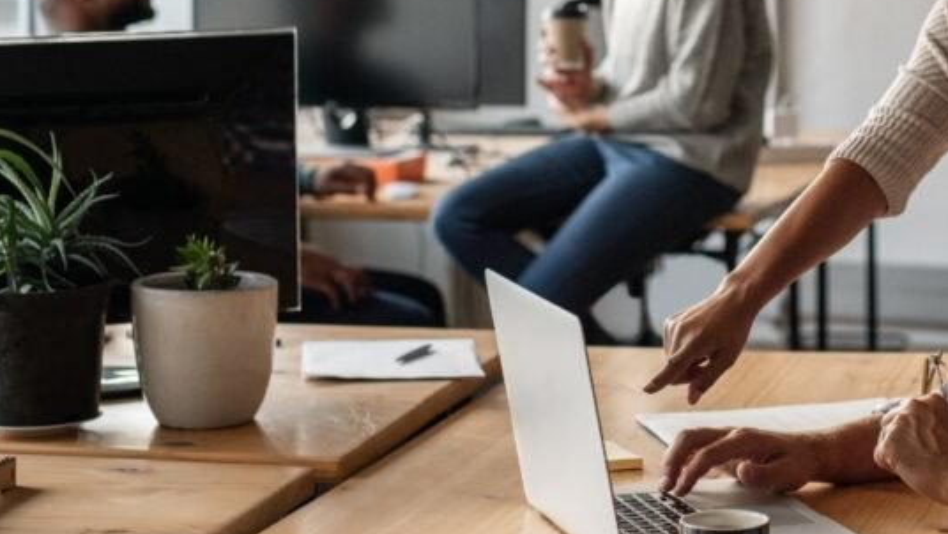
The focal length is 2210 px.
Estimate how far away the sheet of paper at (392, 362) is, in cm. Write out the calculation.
Edge pixels: (299, 361), (478, 359)
Physical size ~ 21.3 cm
Size in pixels = sqrt((478 - 299)**2 + (361 - 359)**2) = 179 px
Depth = focal length * physical size / size in pixels = 2210 * 21.3 / 179 = 263.0 cm
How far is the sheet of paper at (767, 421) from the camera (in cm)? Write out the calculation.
Edge pixels: (636, 418), (897, 401)
Physical size ~ 27.9 cm
Size in pixels = sqrt((897 - 636)**2 + (418 - 401)**2) = 262 px
Depth = focal length * physical size / size in pixels = 2210 * 27.9 / 262 = 235.3 cm
